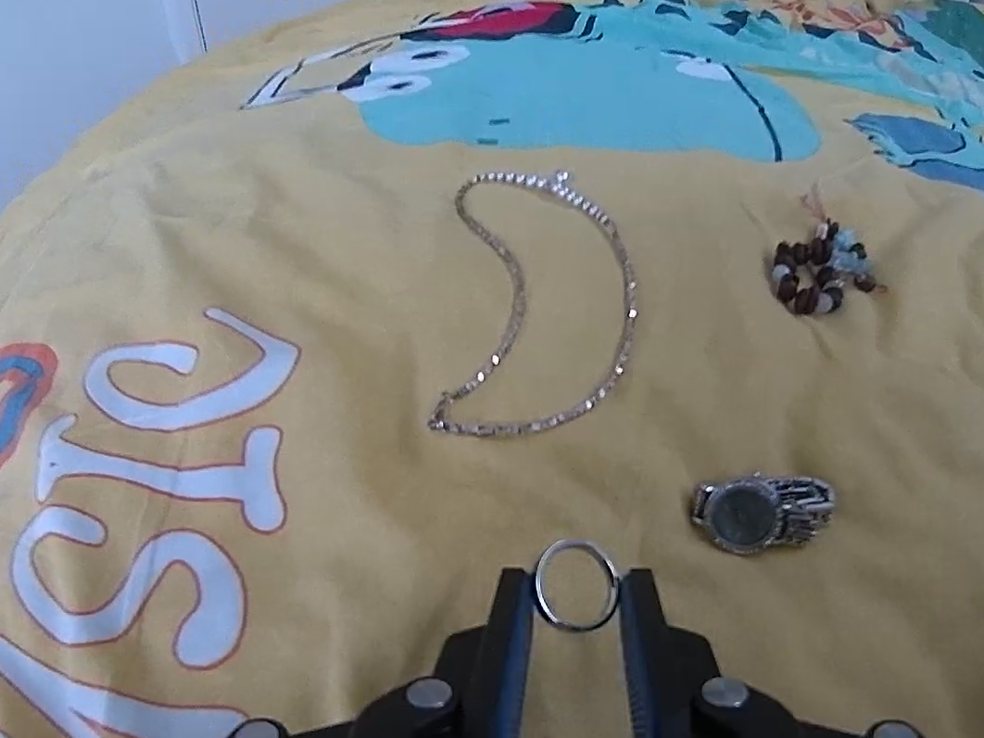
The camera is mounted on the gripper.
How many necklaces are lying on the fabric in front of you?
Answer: There is one necklace.
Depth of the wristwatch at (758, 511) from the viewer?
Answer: around 159 mm
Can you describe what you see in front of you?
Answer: My gripper is holding a silver ring above a yellow printed cloth, on which a chain necklace, a silver wristwatch and a beaded bracelet are laid out.
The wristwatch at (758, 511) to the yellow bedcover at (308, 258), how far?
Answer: around 212 mm
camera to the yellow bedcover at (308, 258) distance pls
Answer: around 227 mm
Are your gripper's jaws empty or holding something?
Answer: Holding a ring
